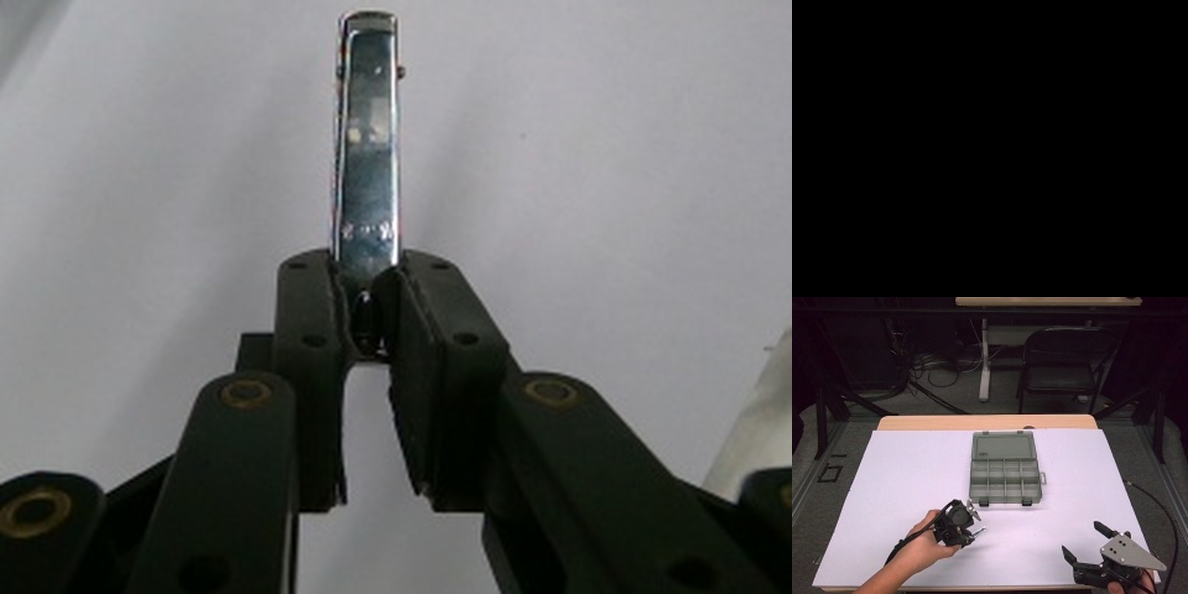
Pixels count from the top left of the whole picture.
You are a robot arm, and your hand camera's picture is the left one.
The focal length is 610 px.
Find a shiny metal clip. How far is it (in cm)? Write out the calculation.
Pixel: (367, 152)
Edges: (365, 286), (368, 12)
Size in the image = √((368 − 365)² + (286 − 12)²) = 274 px
True size ≈ 4.3 cm
Distance from the camera = focal length × true size / size in the image = 610 × 4.3 / 274 = 9.6 cm
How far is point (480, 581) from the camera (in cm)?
14.3
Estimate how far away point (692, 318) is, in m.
0.146
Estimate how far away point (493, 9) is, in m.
0.145
